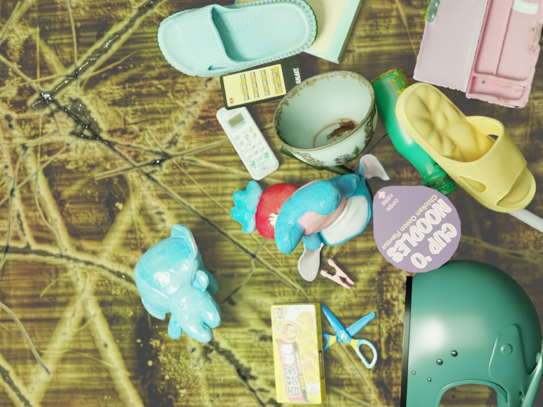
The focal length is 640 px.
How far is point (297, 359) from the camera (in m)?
0.996
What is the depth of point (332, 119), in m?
0.927
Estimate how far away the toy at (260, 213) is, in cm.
102.2
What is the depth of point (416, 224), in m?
0.901
